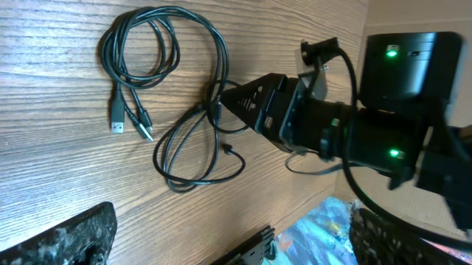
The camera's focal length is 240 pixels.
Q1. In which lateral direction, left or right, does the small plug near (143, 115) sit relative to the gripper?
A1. left

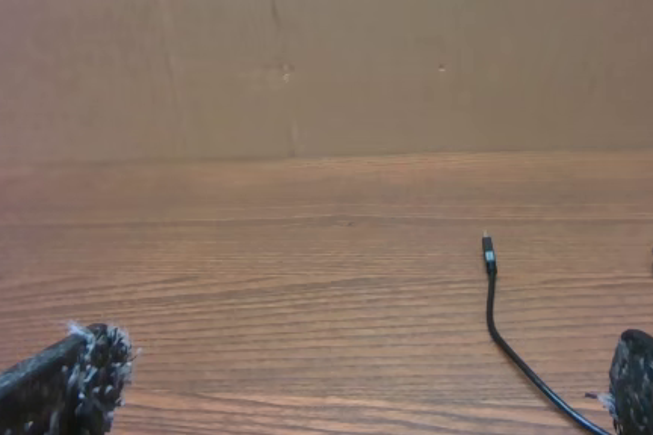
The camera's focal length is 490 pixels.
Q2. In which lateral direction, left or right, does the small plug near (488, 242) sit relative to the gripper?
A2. right

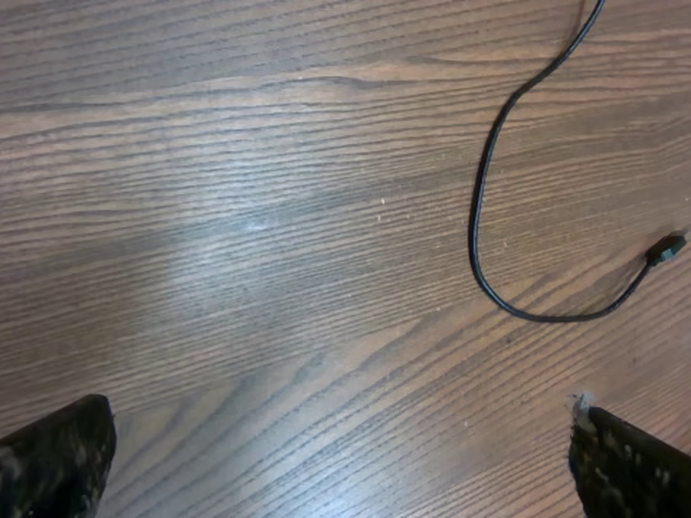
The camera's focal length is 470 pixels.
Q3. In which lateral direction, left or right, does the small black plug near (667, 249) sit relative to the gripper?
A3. right

